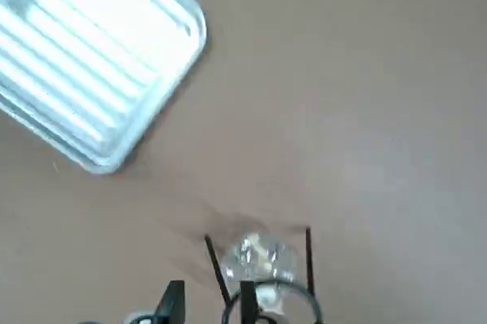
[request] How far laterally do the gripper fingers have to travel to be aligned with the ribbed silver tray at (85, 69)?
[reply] 14.3cm left
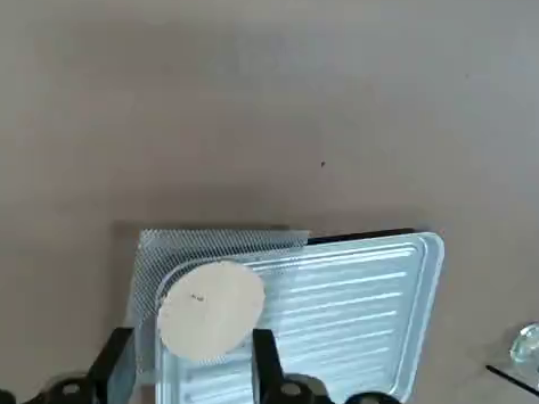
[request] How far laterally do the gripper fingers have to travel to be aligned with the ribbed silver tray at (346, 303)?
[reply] 11.5cm right
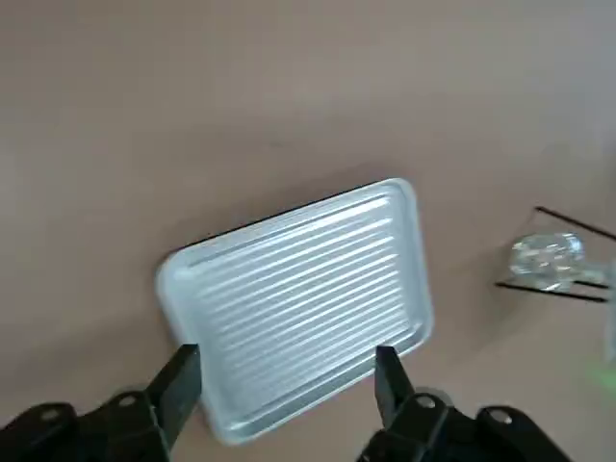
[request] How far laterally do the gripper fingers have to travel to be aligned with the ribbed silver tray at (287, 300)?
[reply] 1.7cm left
